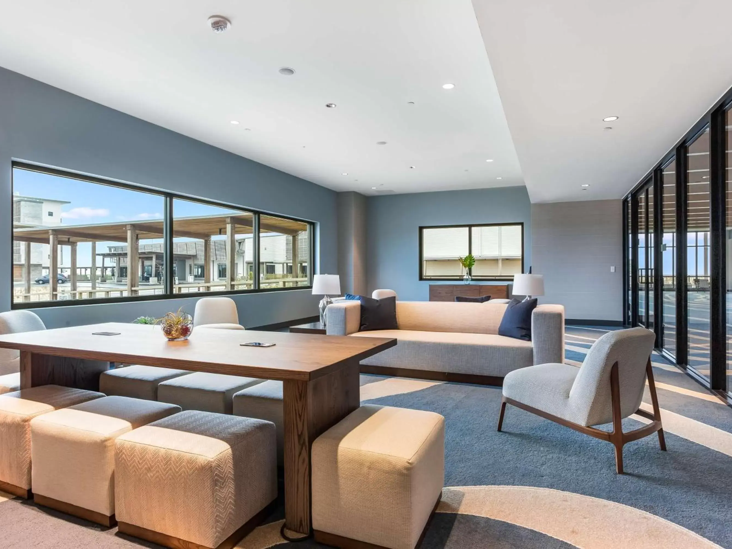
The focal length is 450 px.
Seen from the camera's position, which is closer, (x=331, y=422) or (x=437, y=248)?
(x=331, y=422)

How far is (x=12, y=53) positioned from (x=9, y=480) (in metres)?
3.43

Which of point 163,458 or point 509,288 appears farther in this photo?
point 509,288

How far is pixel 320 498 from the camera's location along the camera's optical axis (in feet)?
5.42

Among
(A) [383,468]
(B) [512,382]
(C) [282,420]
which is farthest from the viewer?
(B) [512,382]

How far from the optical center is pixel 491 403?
11.2ft

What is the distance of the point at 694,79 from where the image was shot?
3.14m

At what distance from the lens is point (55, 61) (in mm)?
3832

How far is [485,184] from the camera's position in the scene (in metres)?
9.07

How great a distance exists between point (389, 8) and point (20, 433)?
3.14 m

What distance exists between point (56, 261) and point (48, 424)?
3427mm

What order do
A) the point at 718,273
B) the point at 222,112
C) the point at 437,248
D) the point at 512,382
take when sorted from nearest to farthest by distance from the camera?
the point at 512,382, the point at 718,273, the point at 222,112, the point at 437,248

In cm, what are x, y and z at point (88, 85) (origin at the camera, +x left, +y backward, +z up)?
(264, -431, 180)

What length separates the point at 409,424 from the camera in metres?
1.78

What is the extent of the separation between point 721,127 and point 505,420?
2932mm

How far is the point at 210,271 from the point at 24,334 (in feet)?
13.9

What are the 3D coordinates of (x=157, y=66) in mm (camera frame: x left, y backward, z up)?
(1790, -3874, 1783)

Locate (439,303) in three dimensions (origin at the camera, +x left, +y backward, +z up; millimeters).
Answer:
(-814, -4908, -320)

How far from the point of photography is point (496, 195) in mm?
9351

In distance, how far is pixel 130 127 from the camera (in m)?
5.13

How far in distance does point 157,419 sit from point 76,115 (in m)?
3.98

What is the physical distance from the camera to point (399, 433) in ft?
5.55

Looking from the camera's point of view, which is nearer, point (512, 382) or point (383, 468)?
point (383, 468)
